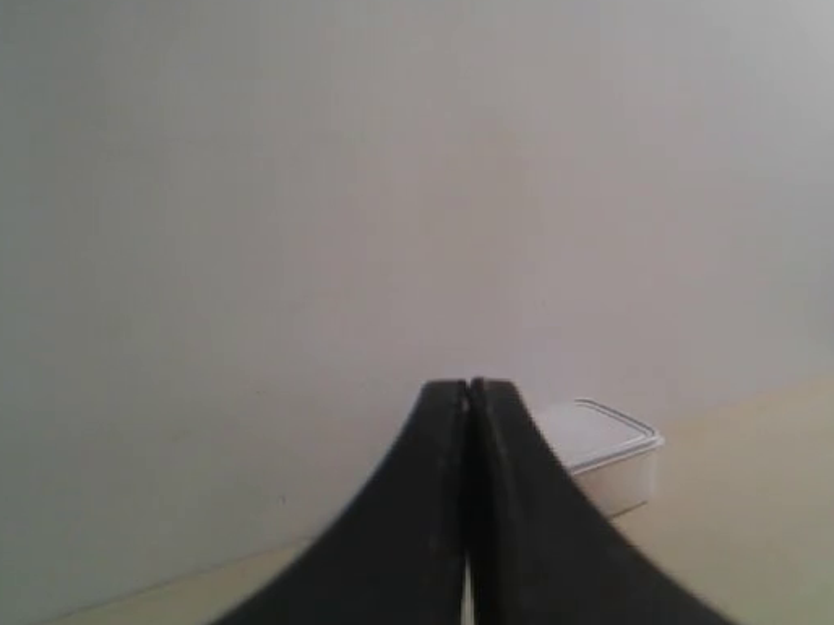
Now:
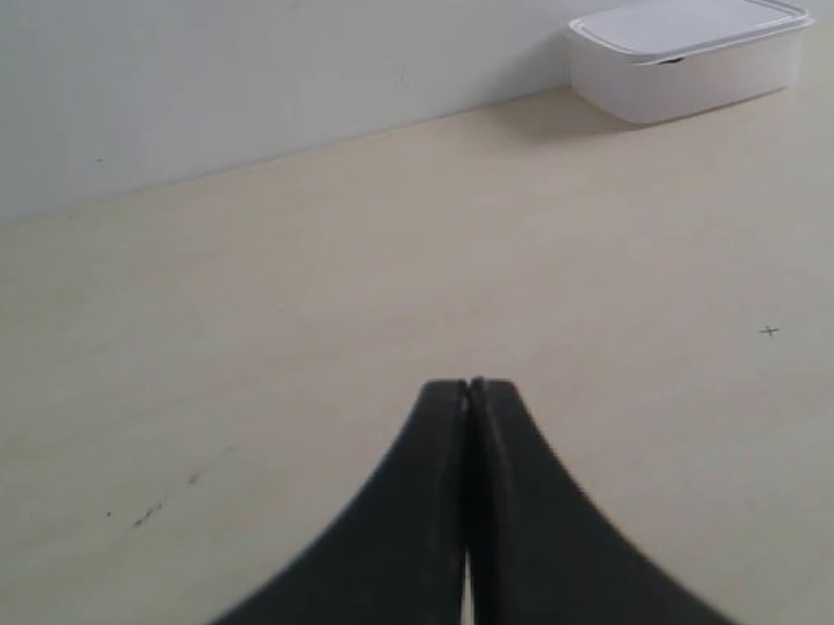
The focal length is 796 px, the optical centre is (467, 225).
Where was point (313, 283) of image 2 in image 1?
out of view
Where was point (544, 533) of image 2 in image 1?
on the gripper
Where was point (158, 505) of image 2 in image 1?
out of view
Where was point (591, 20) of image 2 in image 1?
hidden
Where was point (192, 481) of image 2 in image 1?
out of view
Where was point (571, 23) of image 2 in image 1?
hidden
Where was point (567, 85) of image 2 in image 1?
hidden
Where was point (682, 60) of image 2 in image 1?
hidden
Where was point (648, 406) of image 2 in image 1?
out of view
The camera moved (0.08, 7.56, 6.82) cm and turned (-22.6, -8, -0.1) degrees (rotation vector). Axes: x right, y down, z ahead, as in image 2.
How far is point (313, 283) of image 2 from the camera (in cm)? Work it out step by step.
Match in image 1: out of view, so can't triangulate
Estimated depth ≈ 50.7 cm
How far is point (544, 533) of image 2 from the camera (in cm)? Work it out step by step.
Match in image 1: it moves with the camera, so can't triangulate
Estimated depth ≈ 7.6 cm
